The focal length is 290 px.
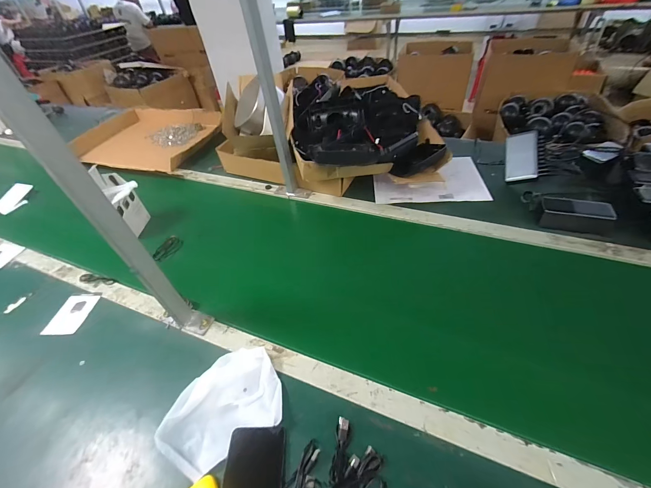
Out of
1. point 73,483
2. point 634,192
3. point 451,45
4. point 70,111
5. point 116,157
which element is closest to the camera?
point 73,483

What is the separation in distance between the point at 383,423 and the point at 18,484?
1.630 ft

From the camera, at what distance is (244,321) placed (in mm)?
949

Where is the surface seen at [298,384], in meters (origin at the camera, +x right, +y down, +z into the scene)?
(-0.043, 0.222, 0.467)

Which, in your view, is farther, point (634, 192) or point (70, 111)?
point (70, 111)

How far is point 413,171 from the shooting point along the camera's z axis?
69.8 cm

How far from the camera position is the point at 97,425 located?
0.450m

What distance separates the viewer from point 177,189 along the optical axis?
82.7cm

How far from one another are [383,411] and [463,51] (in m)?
2.339

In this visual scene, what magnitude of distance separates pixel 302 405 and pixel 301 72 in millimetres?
2199

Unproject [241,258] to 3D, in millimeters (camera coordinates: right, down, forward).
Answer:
(-269, 45, 946)

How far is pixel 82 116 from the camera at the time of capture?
1.488m

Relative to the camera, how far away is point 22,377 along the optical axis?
0.517 metres

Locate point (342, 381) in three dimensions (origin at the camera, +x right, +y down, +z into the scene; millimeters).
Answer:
(26, 216, 464)

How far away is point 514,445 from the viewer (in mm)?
382

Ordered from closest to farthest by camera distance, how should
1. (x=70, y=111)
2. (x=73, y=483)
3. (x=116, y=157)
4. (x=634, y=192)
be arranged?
(x=73, y=483), (x=634, y=192), (x=116, y=157), (x=70, y=111)

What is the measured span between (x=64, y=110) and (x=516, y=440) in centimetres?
206.4

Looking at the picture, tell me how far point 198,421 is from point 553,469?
467mm

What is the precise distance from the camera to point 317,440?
0.412 metres

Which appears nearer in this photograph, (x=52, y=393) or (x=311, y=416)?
(x=311, y=416)

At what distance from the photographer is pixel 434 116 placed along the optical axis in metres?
1.871

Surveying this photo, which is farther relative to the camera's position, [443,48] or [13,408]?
[443,48]

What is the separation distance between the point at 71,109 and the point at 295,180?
4.707 ft
